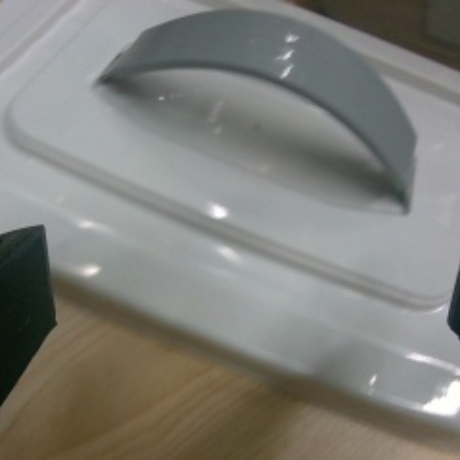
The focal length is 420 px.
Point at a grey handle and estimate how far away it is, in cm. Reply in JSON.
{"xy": [261, 45], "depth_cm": 12.4}
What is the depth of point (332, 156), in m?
0.170
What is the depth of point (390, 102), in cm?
13.8
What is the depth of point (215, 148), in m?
0.165
